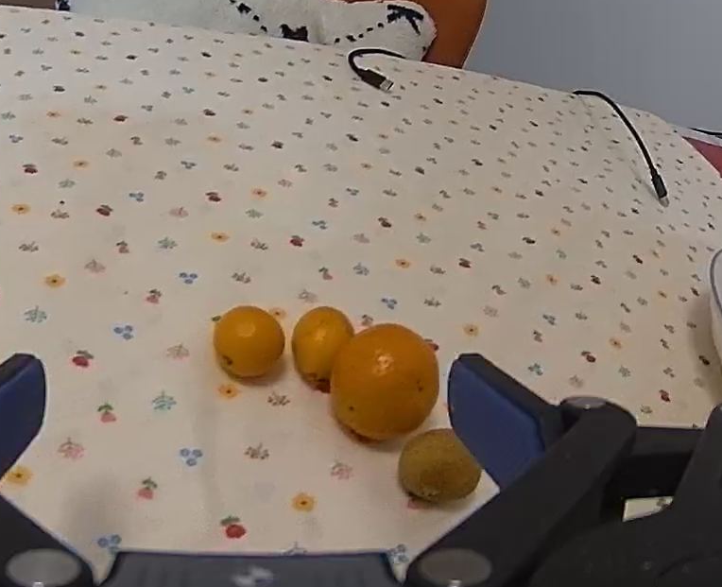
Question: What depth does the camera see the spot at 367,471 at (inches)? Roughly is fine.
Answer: 9

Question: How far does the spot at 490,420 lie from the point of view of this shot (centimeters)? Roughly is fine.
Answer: 13

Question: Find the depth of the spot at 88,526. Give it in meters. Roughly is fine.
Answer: 0.19

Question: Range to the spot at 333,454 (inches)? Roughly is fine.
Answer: 9

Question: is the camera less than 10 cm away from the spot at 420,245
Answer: no

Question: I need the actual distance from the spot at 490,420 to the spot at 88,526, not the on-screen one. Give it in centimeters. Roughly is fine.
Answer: 13

